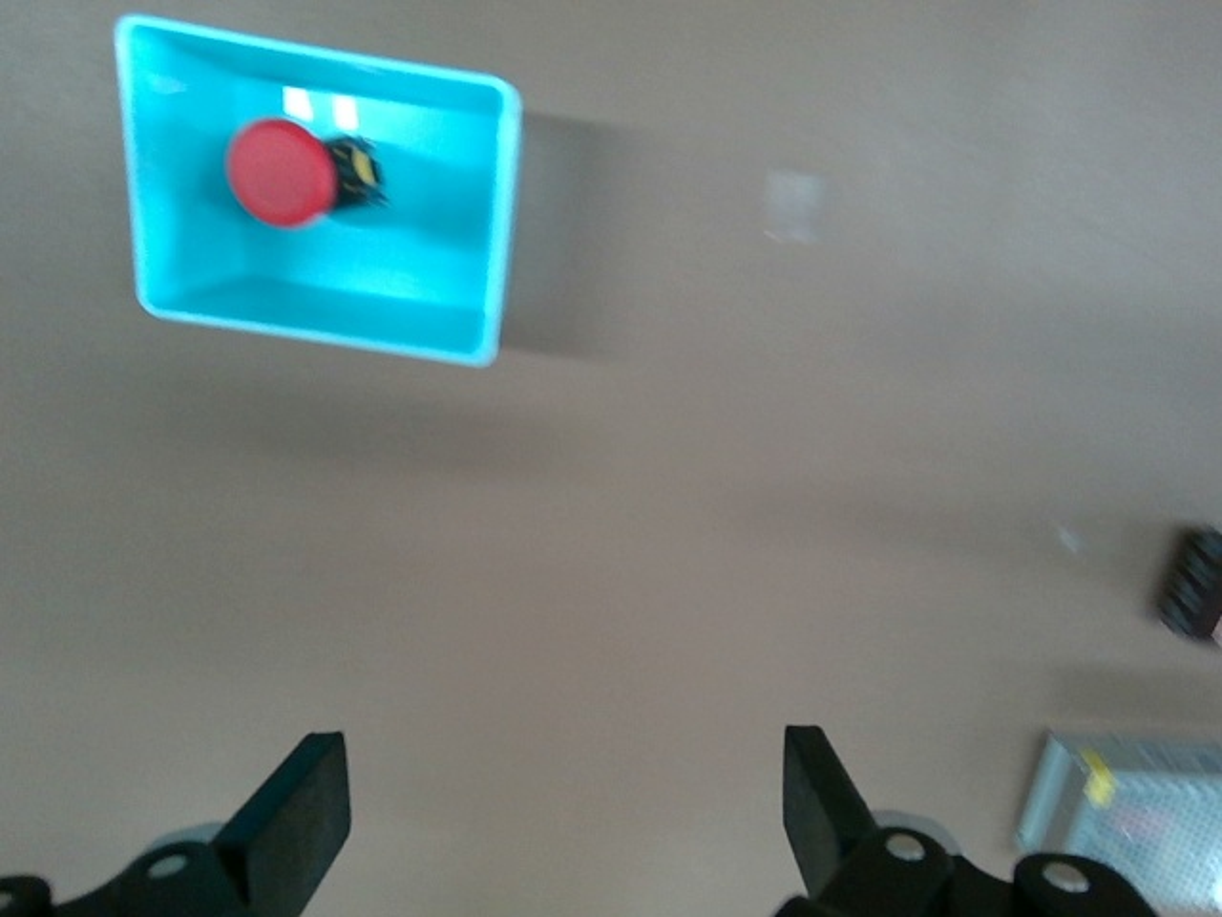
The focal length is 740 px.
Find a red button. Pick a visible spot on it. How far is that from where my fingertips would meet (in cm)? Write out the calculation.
Where the fingertips would meet: pixel (570, 746), depth ~ 16.4 cm
Red button: pixel (281, 170), depth ~ 27.2 cm
Ahead = object depth - fingertip depth = 27.2 - 16.4 = 10.8 cm
Right of the fingertips ~ -11.4 cm
Down from the fingertips ~ -17.2 cm
Straight-line distance = sqrt(ahead**2 + right**2 + down**2) = sqrt(10.8**2 + (-11.4)**2 + (-17.2)**2) = 23.3 cm
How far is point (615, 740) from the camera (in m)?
0.463
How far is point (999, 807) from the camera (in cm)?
48.4
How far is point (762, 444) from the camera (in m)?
0.395
